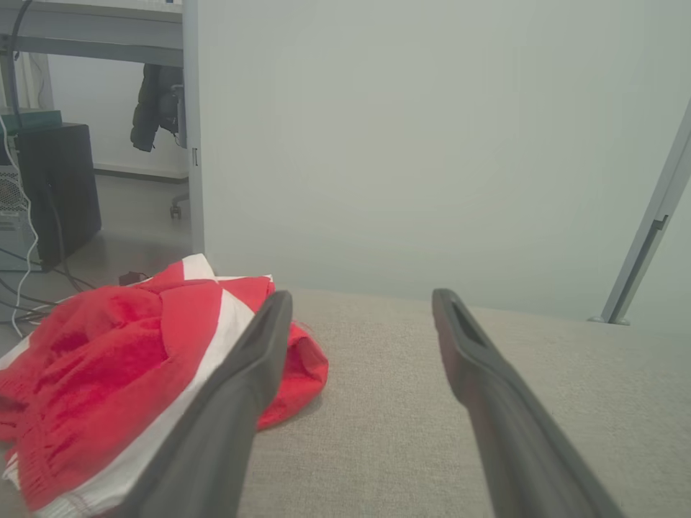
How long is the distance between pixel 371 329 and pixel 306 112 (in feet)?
1.537

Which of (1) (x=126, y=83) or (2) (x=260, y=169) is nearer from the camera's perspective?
(2) (x=260, y=169)

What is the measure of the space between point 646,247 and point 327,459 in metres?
0.857

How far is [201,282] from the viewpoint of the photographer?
0.834 ft

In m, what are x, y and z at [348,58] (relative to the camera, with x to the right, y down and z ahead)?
(0.006, -0.359, 0.648)

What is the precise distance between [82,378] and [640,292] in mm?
1014

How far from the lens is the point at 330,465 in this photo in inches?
9.26

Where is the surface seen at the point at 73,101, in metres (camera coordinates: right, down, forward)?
(-1.910, -1.112, 2.575)

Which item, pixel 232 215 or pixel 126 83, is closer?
pixel 232 215

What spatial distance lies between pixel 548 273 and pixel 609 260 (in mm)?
139

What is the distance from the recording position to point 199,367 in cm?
18.8

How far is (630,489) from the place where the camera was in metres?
0.231

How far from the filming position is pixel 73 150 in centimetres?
131.1

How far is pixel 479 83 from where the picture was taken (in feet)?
2.128

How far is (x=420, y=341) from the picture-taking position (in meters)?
0.386

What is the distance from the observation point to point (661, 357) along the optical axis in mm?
412

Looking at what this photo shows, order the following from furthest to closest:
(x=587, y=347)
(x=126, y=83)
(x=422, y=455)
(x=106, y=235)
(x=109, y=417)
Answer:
1. (x=126, y=83)
2. (x=106, y=235)
3. (x=587, y=347)
4. (x=422, y=455)
5. (x=109, y=417)

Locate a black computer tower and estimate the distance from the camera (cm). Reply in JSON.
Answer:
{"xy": [43, 194], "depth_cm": 113.5}
